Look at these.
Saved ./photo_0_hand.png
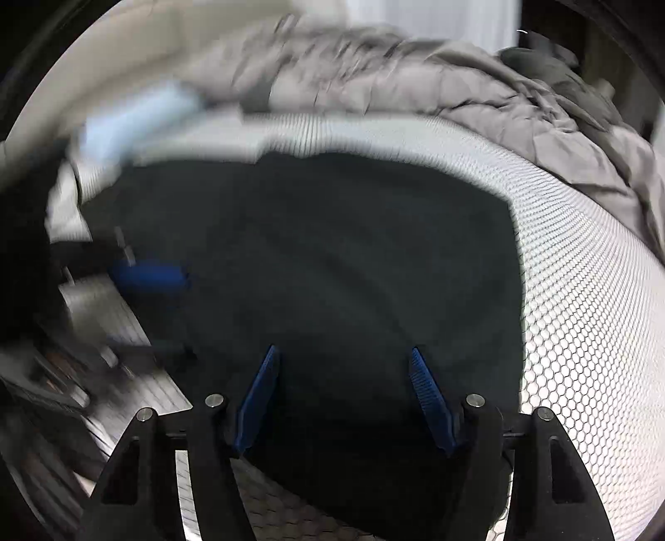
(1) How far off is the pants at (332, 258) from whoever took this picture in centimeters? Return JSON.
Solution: {"estimate_cm": 16.3}
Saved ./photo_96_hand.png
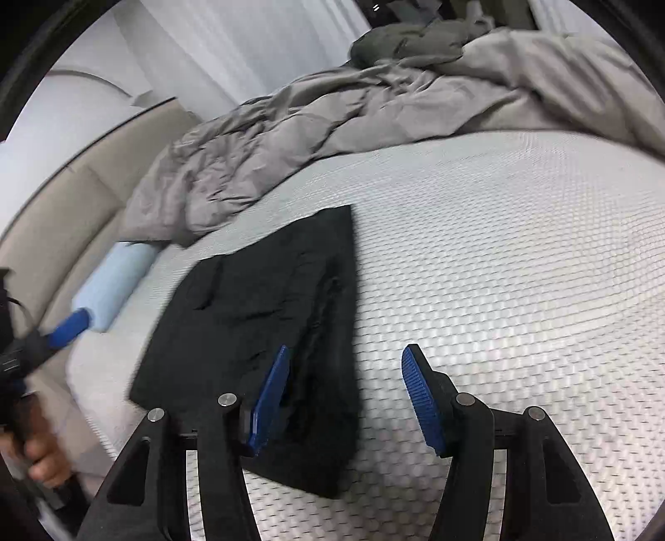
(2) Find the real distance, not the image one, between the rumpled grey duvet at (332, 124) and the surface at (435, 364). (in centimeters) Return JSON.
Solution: {"estimate_cm": 54.8}
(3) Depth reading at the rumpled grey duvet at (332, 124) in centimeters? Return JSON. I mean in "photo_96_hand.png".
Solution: {"estimate_cm": 50.3}
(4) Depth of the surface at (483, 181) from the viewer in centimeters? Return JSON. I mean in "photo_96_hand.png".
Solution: {"estimate_cm": 25.5}
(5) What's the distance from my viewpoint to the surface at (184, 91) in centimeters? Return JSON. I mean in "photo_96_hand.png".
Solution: {"estimate_cm": 124.0}
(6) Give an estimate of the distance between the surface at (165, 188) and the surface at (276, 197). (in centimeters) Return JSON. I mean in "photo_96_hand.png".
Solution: {"estimate_cm": 48.0}
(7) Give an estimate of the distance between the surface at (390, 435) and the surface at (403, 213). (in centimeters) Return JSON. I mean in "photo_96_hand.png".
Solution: {"estimate_cm": 22.7}
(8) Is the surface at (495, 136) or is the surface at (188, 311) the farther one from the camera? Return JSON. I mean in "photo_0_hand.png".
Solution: {"estimate": "surface at (495, 136)"}
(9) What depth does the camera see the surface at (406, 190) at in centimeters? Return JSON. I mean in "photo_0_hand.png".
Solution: {"estimate_cm": 20.6}
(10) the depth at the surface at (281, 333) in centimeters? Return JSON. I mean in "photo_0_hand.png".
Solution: {"estimate_cm": 13.5}
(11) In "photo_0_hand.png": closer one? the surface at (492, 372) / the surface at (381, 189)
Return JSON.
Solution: {"estimate": "surface at (492, 372)"}
